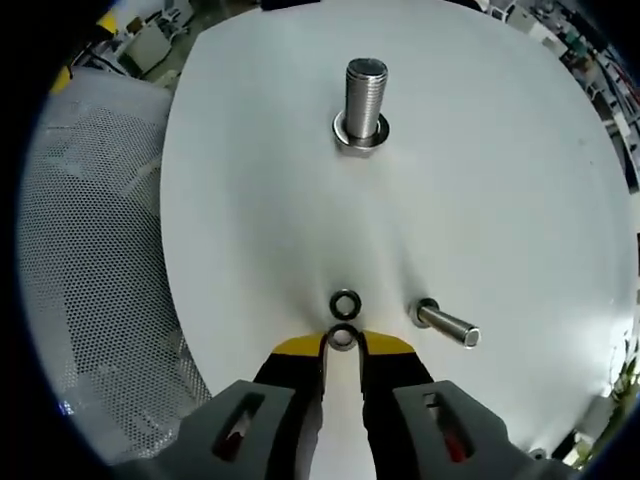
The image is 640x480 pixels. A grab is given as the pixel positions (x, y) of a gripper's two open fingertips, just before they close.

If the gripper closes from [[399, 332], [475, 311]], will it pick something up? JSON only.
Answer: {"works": true}

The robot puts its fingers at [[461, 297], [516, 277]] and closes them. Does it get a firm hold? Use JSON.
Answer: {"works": false, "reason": "misses"}

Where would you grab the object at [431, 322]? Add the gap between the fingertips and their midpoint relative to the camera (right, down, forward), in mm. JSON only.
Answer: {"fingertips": [[440, 340], [446, 300]], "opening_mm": 22, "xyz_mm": [56, 41, 93]}

